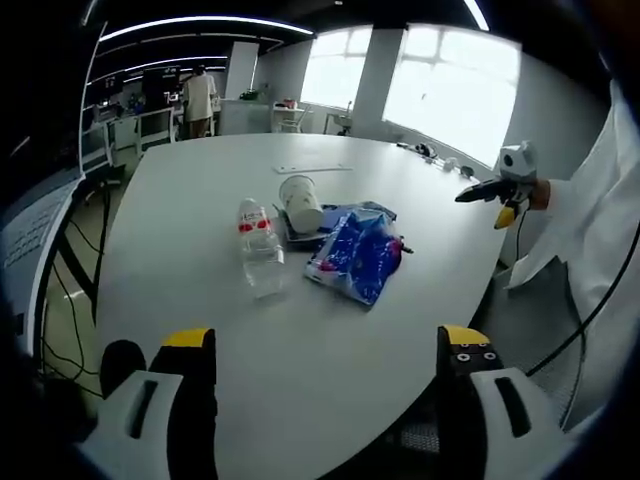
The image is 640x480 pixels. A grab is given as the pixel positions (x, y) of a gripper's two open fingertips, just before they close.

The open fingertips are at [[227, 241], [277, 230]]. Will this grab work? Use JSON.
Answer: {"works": true}

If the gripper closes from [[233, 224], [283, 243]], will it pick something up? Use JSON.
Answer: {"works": true}

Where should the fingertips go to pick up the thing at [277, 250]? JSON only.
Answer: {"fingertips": [[231, 236], [280, 240]]}

